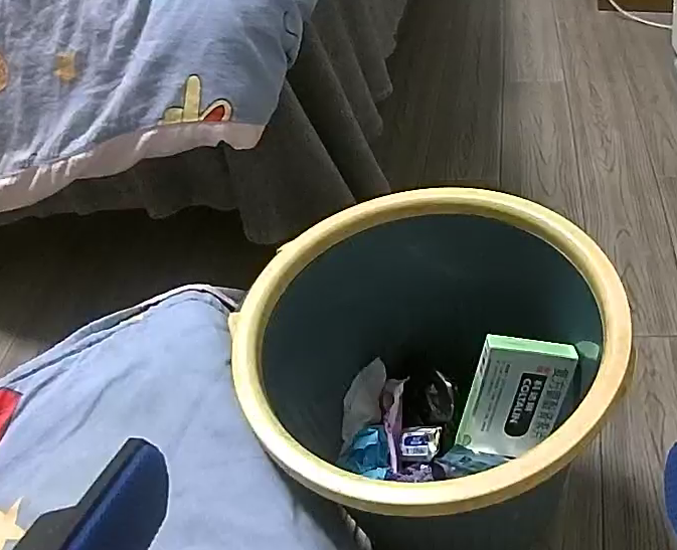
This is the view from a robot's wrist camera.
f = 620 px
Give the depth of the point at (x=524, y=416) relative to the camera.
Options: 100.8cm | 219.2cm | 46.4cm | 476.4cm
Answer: 46.4cm
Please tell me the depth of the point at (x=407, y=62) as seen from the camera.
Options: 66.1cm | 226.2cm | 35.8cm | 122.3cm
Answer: 122.3cm
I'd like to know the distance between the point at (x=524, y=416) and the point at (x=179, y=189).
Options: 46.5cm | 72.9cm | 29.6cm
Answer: 46.5cm
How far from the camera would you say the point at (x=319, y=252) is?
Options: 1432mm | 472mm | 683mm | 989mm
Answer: 472mm
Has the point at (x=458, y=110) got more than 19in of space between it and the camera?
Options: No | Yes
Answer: Yes
